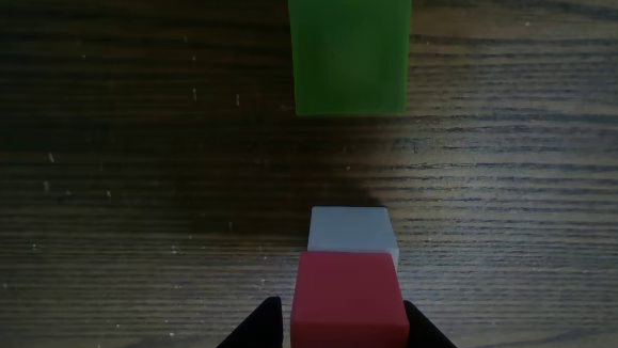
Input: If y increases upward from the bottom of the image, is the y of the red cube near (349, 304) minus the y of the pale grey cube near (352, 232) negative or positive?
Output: negative
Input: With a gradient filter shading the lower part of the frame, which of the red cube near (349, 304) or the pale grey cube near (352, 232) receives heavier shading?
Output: the red cube
